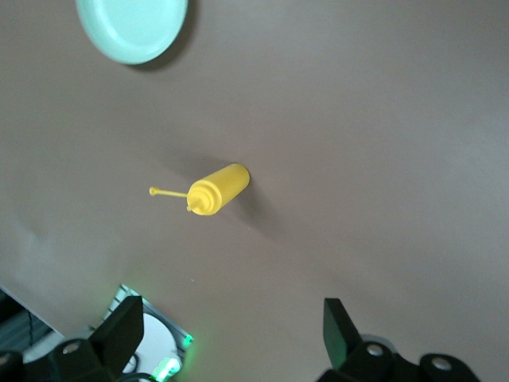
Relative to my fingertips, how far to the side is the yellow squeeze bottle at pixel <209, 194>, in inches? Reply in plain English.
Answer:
For the fingers to line up with the yellow squeeze bottle at pixel <209, 194>, the hand should shift 1.8 in left.
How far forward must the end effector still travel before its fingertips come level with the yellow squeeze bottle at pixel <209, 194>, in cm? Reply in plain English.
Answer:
The approach depth from the fingertips to the yellow squeeze bottle at pixel <209, 194> is about 23.1 cm.
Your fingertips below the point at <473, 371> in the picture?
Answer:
No.
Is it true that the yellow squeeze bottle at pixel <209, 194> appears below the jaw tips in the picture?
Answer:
No.
